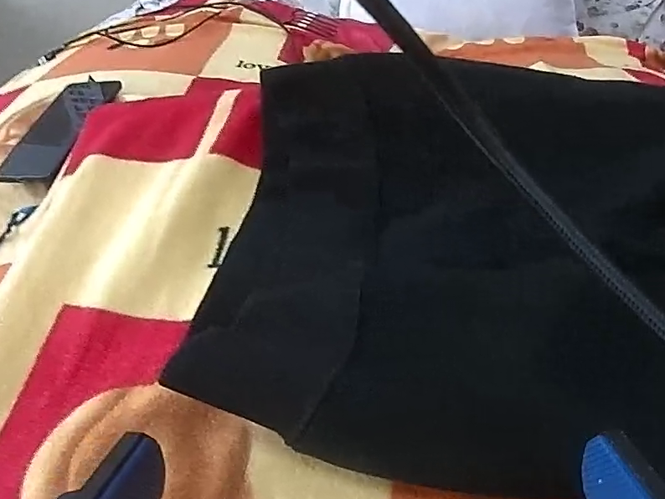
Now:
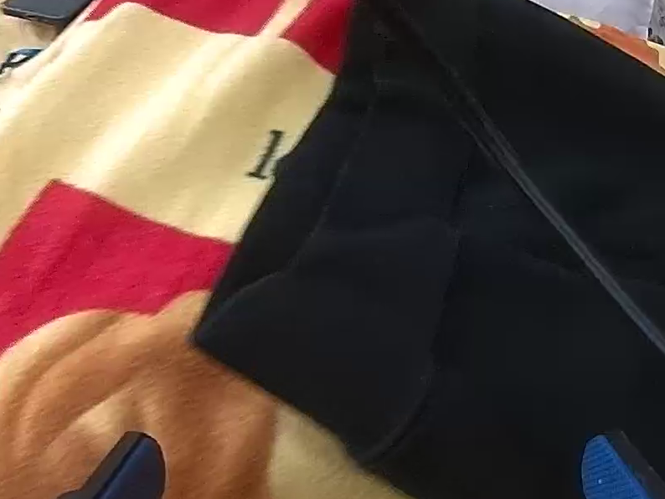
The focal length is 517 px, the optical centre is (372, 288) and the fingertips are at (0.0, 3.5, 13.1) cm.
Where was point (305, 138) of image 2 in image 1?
[242, 228]
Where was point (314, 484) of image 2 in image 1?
[283, 476]
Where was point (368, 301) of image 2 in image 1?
[291, 332]
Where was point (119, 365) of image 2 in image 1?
[133, 423]
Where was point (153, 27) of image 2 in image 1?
[115, 170]
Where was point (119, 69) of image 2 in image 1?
[97, 209]
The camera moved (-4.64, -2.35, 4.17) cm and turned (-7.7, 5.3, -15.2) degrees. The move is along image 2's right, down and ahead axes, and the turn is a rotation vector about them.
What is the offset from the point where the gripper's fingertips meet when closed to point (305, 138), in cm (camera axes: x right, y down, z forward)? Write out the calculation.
Match in image 1: (242, 228)
Lens distortion: small
With the camera's turn undone = (242, 228) rotated by (7.7, -5.3, 15.2) degrees = (217, 113)
Parallax in x = 217 - 305 = -88 px
Pixels from centre = 217 - 372 = -155 px
Depth = (focal length * move right - pixels from centre * move ahead) / parallax = (517 * (-4.64) - (-155) * 4.17) / (-88) = (-2398.88 - (-646.35)) / (-88) = -1752.53 / (-88) = 19.9 cm
Right of the camera ≈ -2.7 cm
Down from the camera ≈ -6.0 cm
Offset = (right, down, depth) - fingertips = (-2.7, -6.0, 19.9) - (0.0, 3.5, 13.1) = (-2.7, -9.5, 6.8) cm
Would closing now pinch that exact spot? no
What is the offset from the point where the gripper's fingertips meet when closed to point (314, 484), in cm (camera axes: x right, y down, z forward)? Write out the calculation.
Match in image 1: (283, 476)
Lens distortion: small
With the camera's turn undone = (283, 476) rotated by (7.7, -5.3, 15.2) degrees = (200, 369)
Parallax in y = 369 - 484 = -115 px
Pixels from centre = 369 - 288 = 81 px
Depth = (focal length * move down - pixels from centre * move ahead) / parallax = (517 * (-2.35) - 81 * 4.17) / (-115) = (-1214.95 - 337.77) / (-115) = -1552.72 / (-115) = 13.5 cm
Right of the camera ≈ -1.6 cm
Down from the camera ≈ 5.4 cm
Offset = (right, down, depth) - fingertips = (-1.6, 5.4, 13.5) - (0.0, 3.5, 13.1) = (-1.6, 1.9, 0.4) cm
Would closing now pinch that exact spot? no
